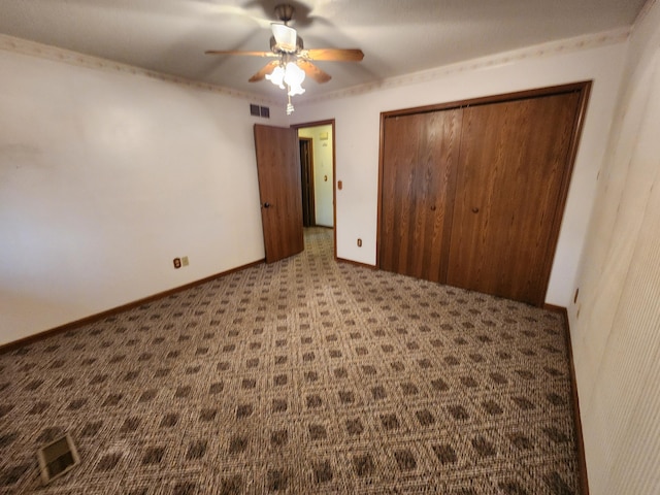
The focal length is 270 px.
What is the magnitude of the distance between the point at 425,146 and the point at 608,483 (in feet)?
8.96

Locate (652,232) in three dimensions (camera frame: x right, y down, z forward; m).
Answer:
(1.14, -0.05, 0.94)

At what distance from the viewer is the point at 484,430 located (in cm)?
139

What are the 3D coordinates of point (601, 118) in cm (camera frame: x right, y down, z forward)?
(211, -101, 206)

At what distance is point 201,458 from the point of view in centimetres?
129

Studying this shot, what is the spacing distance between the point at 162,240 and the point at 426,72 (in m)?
3.27

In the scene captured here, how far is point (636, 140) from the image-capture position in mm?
1333

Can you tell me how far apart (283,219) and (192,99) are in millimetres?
1805

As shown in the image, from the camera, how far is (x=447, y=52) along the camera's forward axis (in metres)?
2.26

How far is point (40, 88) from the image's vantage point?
2.03m

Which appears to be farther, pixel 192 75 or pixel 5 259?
pixel 192 75

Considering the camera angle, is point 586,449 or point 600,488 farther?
point 586,449

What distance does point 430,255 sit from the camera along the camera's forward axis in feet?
10.3

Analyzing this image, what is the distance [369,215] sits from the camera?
137 inches

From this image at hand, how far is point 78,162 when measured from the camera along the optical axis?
88.7 inches

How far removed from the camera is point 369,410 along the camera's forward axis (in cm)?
153

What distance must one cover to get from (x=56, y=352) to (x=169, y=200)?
1597mm

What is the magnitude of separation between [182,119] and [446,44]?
2.63 meters

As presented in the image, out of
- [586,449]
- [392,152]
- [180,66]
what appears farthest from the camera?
[392,152]

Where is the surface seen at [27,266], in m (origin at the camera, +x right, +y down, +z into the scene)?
(-2.42, 0.15, 2.12)

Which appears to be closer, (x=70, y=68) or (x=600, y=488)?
(x=600, y=488)

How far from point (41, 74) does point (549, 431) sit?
4087mm

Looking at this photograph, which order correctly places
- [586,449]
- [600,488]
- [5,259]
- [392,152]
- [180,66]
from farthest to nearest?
[392,152] > [180,66] > [5,259] > [586,449] > [600,488]
